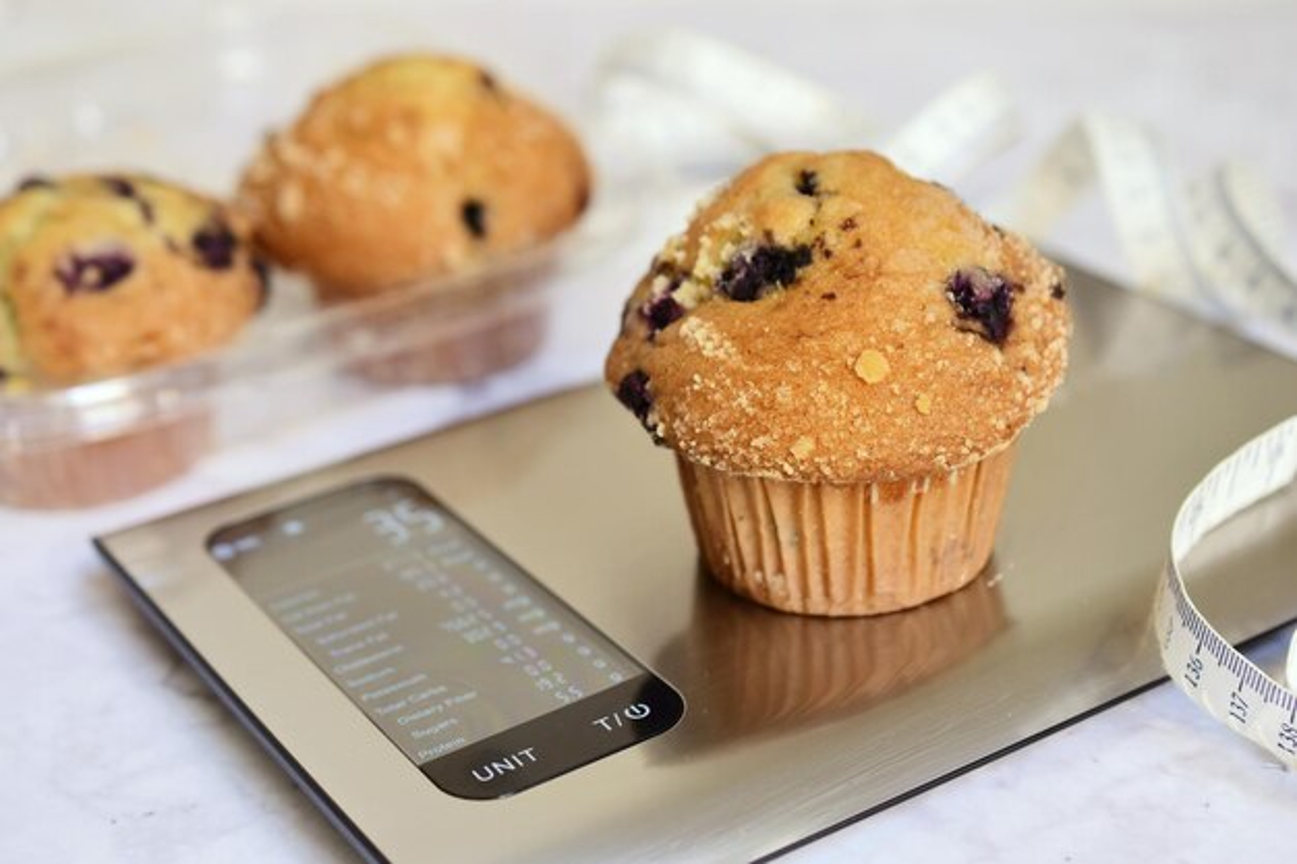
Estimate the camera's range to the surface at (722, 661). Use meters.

0.527 meters

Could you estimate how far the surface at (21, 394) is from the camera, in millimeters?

605 millimeters

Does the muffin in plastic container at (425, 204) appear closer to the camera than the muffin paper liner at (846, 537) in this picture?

Nope

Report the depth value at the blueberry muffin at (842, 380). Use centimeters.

51.1 centimeters

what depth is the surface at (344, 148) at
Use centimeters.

66.0 centimeters

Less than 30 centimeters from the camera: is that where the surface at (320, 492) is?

Nope

